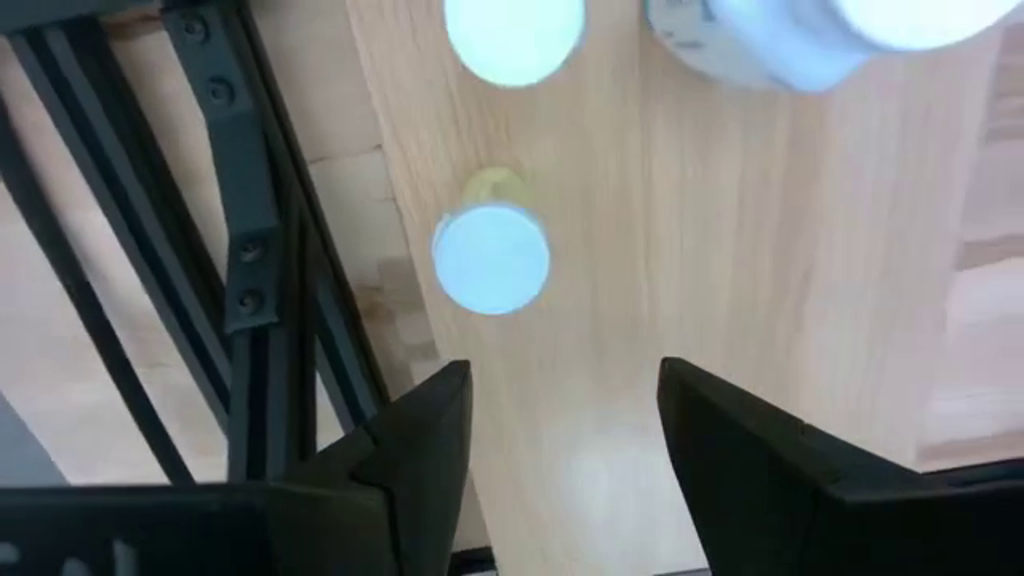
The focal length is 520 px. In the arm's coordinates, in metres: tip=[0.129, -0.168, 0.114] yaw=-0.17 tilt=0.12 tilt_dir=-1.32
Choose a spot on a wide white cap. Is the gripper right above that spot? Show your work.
Wide white cap: pixel (904, 24)
Spot straight below the gripper: (535, 246)
Error right in the image: about 0.050 m
Error up in the image: about 0.067 m
Image right, in the arm's axes = (cos(yaw), sin(yaw)) = (cos(-0.17), sin(-0.17)) = (0.986, -0.169)
Image up, in the arm's axes = (-sin(yaw), cos(yaw)) = (0.169, 0.986)
Move = error right * image right + error up * image up = 0.050 * (0.986, -0.169) + 0.067 * (0.169, 0.986) = (0.061, 0.058) m
New position = tip + move = (0.129, -0.168) + (0.061, 0.058) = (0.190, -0.110) m
Distance to move = sqrt(0.061^2 + 0.058^2) = 0.084 m
Lined up (within 0.02 m)? 0.084 >= 0.02, so no
